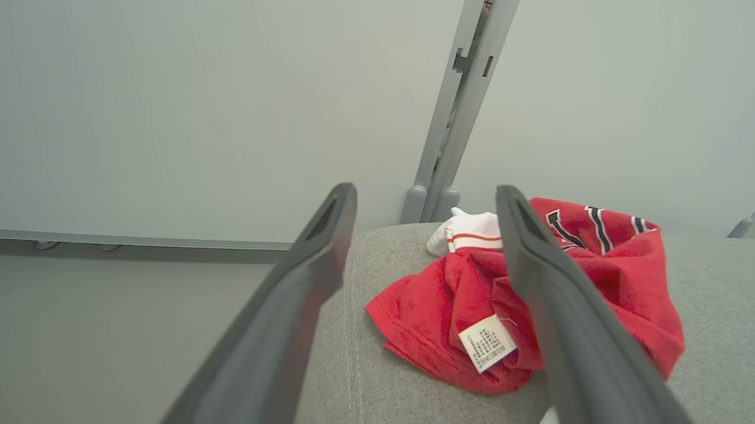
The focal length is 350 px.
Input: Jaw opening for the white tag? Roughly is fine. Tell me briefly.
Output: A gripper closing on the white tag needs an opening of about 3 cm.
Input: If I'm looking through this camera, how far away is the white tag? Roughly is fine. Tell me briefly.
Output: Along the camera's viewing axis, the white tag is 22 cm out.
